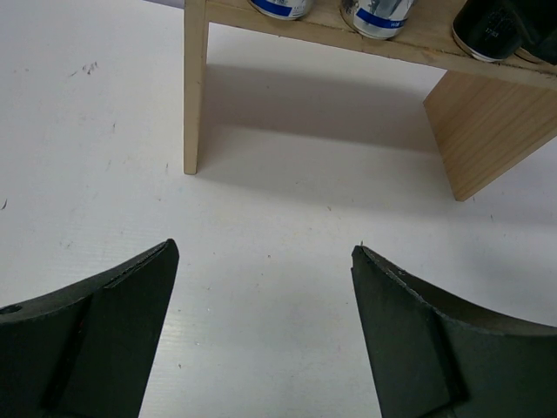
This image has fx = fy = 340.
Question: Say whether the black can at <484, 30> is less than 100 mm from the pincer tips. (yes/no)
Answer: no

